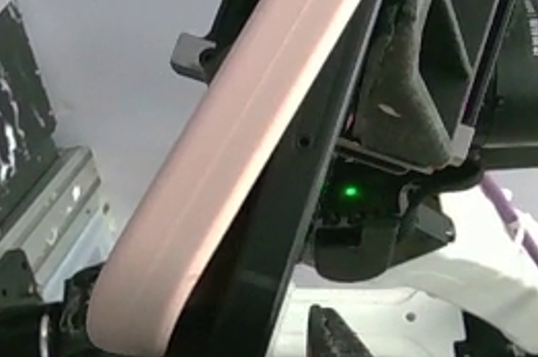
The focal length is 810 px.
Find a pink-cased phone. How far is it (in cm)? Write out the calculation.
Pixel: (167, 247)
Edge pixels: (252, 15), (324, 54)
Size in pixels = √((324 - 252)² + (54 - 15)²) = 82 px
Physical size ≈ 1.1 cm
Depth = focal length × physical size / size in pixels = 810 × 1.1 / 82 = 10.9 cm
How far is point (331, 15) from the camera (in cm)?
10.6
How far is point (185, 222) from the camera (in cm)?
10.5
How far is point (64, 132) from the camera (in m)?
0.783
